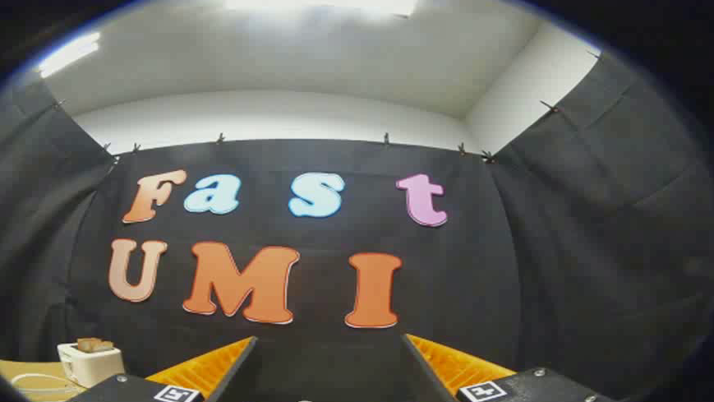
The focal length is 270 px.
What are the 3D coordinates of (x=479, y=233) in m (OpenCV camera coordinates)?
(0.409, 0.105, 0.829)

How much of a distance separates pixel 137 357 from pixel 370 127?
5.313 feet

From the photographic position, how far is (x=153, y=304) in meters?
0.568

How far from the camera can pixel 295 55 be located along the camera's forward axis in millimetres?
1319

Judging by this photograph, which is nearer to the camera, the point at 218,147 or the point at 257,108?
the point at 218,147

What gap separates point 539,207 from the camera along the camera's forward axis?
2.441 ft

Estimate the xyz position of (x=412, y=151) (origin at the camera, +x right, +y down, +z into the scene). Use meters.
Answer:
(0.205, -0.214, 0.976)

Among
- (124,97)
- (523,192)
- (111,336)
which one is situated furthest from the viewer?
(124,97)

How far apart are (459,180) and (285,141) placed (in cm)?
63.7

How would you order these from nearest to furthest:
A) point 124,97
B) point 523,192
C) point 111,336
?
point 111,336
point 523,192
point 124,97

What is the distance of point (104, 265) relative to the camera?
596mm

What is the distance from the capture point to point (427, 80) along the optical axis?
4.925 ft

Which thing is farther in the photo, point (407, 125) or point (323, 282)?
point (407, 125)

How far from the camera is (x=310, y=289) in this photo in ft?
2.206

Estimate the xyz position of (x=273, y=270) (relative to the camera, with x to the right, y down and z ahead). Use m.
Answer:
(-0.228, 0.213, 0.686)

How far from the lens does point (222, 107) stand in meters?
1.406

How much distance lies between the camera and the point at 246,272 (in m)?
0.670

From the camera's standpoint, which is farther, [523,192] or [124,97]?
[124,97]

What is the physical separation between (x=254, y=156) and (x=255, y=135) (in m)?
0.541

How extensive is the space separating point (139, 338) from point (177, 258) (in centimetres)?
31.8

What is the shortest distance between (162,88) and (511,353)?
2.404 meters

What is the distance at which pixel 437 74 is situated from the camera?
1.440m

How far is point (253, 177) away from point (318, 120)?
0.783 metres
